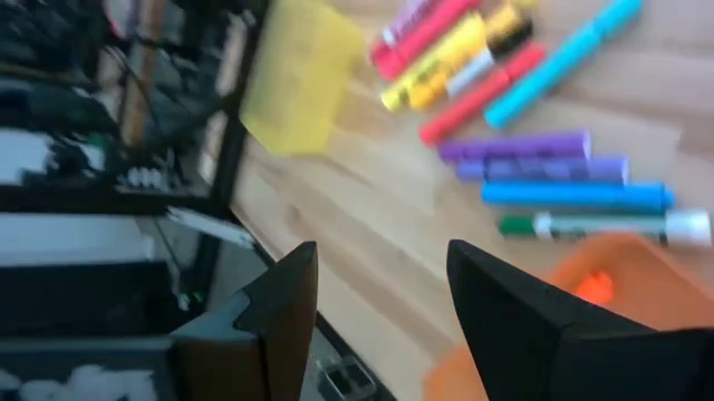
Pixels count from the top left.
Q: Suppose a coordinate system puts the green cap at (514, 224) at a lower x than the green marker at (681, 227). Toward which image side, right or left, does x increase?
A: right
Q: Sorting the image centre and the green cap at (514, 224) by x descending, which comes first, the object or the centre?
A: the object
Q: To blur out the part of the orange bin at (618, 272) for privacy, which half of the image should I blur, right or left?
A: right
